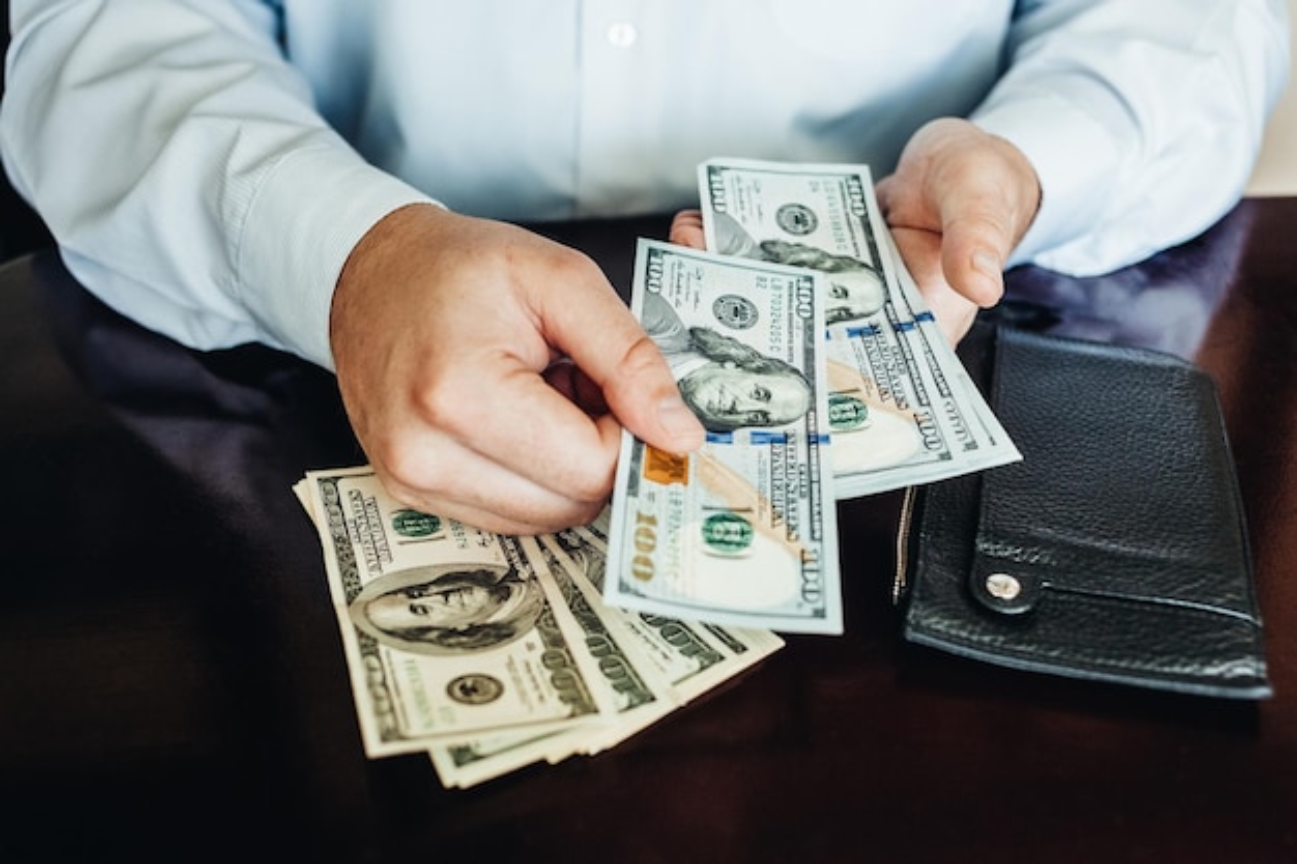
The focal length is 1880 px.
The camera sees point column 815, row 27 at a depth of 882mm.
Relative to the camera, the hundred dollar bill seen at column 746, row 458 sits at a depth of 657mm.
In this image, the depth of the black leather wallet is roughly 633mm.
